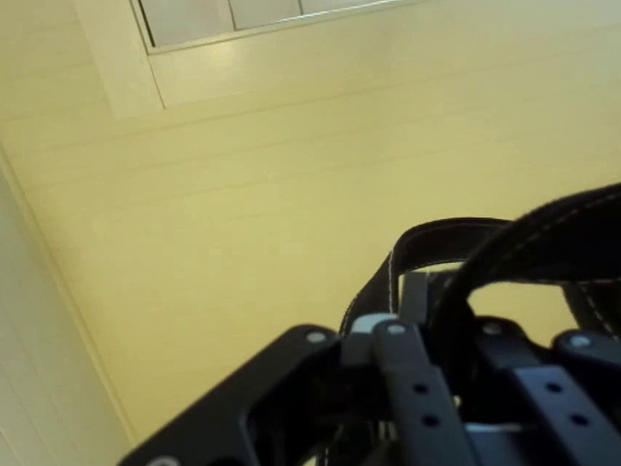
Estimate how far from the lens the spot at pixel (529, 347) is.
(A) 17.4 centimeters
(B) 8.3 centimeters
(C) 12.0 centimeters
(C)
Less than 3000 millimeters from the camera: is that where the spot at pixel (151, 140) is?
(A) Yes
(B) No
(A)
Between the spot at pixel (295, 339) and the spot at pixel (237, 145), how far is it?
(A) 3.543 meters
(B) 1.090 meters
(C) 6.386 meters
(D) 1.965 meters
(B)
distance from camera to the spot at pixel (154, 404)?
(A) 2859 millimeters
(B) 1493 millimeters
(B)
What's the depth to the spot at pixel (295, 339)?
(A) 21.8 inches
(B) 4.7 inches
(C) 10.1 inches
(B)
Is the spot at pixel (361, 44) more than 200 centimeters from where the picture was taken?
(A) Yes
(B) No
(B)
